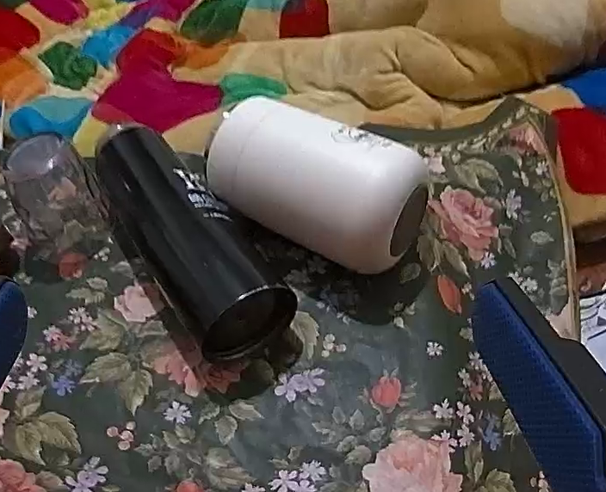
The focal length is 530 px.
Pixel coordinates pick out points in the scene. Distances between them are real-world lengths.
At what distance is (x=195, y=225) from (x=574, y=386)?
256 mm

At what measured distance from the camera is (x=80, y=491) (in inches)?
10.49

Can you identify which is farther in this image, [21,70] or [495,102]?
[21,70]

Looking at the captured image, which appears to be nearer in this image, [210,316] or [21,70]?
[210,316]

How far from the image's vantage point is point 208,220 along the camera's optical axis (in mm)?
318

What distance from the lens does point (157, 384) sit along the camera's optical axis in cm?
31.3

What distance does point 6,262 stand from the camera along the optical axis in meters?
0.381

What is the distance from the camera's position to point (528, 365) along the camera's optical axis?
0.099 m

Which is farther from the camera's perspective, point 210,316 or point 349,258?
point 349,258

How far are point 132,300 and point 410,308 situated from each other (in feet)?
0.605

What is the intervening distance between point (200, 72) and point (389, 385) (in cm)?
56.3

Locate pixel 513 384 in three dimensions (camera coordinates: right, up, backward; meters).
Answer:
(0.045, -0.031, -0.106)

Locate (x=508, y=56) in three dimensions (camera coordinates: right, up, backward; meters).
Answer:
(0.261, 0.222, -0.598)

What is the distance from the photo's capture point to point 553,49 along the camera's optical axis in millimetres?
587

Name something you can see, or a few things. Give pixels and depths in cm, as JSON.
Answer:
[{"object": "white flask", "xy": [312, 193], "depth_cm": 31.3}, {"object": "black flask", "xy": [193, 245], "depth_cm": 30.2}, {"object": "colourful quilt", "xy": [261, 47], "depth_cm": 72.5}]

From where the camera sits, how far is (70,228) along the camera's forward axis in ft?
1.201

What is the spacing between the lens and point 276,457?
0.917ft

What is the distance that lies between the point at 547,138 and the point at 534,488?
13.55 inches
